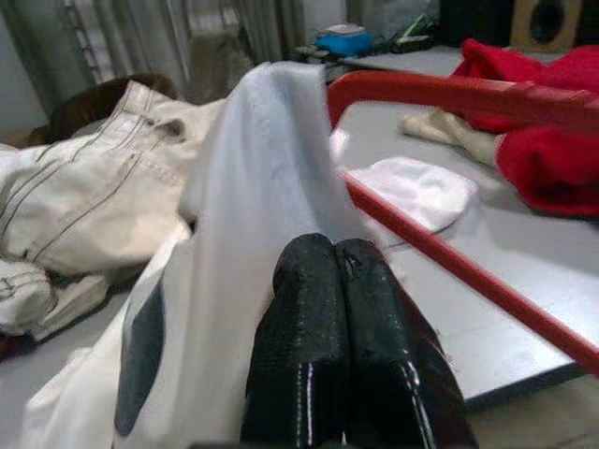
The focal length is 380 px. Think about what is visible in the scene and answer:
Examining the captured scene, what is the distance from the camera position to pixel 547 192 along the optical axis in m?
0.336

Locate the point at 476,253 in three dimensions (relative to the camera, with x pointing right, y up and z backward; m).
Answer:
(0.147, -0.026, -0.322)

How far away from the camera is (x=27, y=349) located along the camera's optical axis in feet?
0.929

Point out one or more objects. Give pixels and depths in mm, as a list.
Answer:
- white shirt (257, 188): 110 mm

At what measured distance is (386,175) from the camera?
0.394 m

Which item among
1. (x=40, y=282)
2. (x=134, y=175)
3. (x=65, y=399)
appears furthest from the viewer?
(x=134, y=175)

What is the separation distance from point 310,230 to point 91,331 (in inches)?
10.10

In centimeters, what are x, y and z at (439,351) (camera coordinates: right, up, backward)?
(2.2, -2.1, -6.2)

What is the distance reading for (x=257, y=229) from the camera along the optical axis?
0.352 ft

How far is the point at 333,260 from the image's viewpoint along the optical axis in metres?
0.084

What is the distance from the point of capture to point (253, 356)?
0.061m

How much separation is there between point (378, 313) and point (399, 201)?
306 millimetres

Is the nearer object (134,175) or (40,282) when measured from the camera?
(40,282)

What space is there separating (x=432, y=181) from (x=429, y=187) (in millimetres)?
12

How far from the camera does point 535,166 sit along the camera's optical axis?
0.325m

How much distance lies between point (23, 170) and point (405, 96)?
0.971ft

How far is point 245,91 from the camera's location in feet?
0.362

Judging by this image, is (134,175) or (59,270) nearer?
(59,270)
